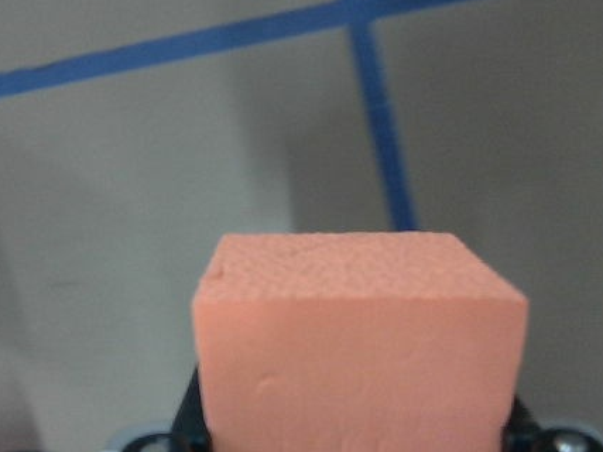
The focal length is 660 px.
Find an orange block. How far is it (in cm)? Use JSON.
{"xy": [359, 353], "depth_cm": 12.0}
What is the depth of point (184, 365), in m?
0.279
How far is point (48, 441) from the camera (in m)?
0.290
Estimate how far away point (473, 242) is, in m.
0.259
